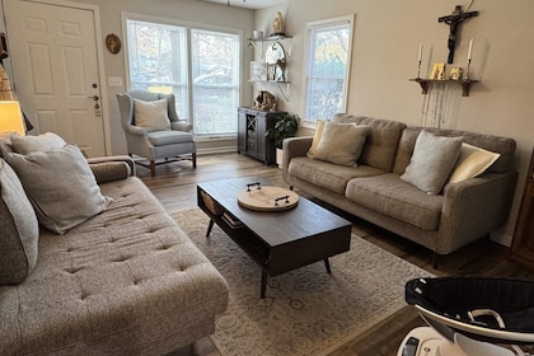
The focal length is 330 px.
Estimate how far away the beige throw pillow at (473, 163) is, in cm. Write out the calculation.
Endpoints: (466, 142), (450, 183)
True span: about 32.7 cm
Span in pixels = sqrt((466 - 450)^2 + (183 - 142)^2) = 44 px
Distance from the camera = focal length * true span / span in pixels = 330 * 32.7 / 44 = 245.3 cm
